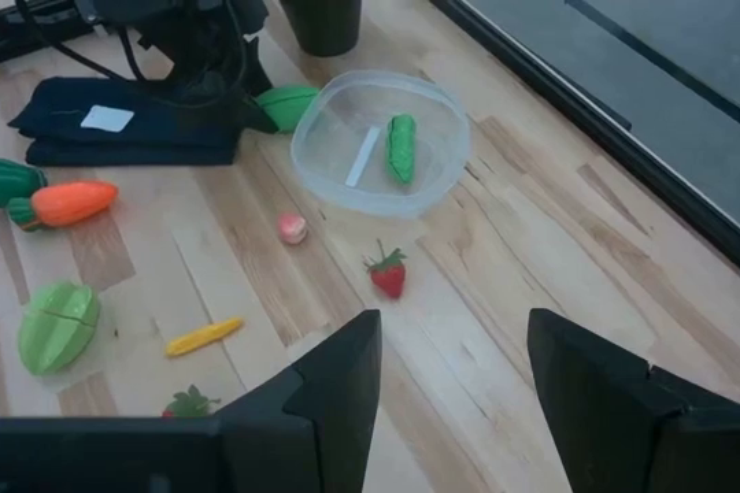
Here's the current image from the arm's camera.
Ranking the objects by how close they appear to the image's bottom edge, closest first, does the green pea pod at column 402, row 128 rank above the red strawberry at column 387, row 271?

no

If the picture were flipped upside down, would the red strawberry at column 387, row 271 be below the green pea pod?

no

